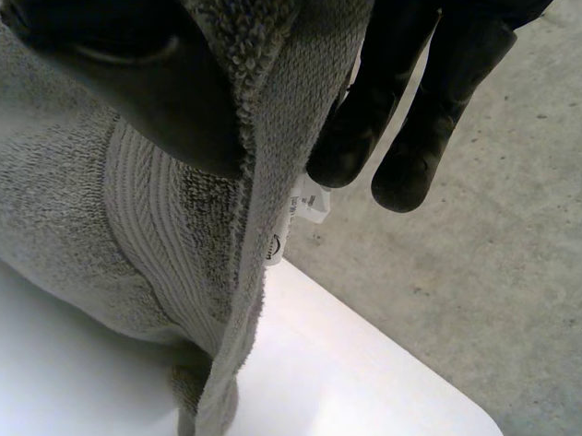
the spot at pixel (454, 164) depth (from camera):
23.8 inches
depth reading for the spot at pixel (42, 381):
12.1 inches
the spot at pixel (262, 336) depth:
20.3 inches
lens-to-spot at pixel (418, 343) distance:
26.1 inches
